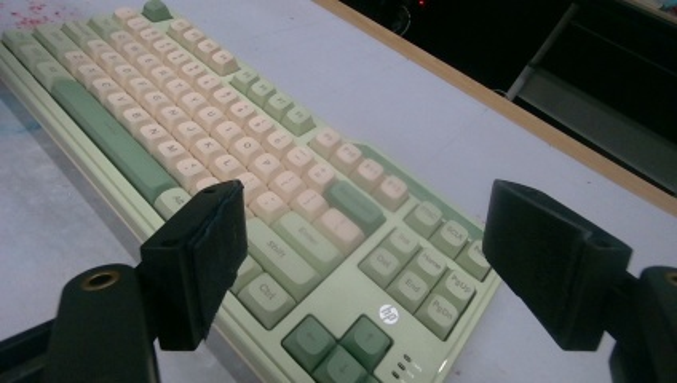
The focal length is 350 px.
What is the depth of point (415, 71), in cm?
42.9
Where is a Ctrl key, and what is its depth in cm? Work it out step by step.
Pixel: (264, 297)
Endpoints: (249, 283), (283, 317)
Apparent span = √((283 − 249)² + (317 − 283)²) = 48 px
Actual span ≈ 2.2 cm
Distance from the camera = focal length × actual span ÷ apparent span = 350 × 2.2 ÷ 48 = 16.0 cm
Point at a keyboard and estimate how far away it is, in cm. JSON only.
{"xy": [358, 297], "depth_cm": 17.8}
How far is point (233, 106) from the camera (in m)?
0.241
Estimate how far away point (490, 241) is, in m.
0.098
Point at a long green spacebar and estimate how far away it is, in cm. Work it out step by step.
Pixel: (133, 160)
Endpoints: (100, 149), (122, 128)
Apparent span = √((122 − 100)² + (149 − 128)²) = 30 px
Actual span ≈ 1.7 cm
Distance from the camera = focal length × actual span ÷ apparent span = 350 × 1.7 ÷ 30 = 19.8 cm
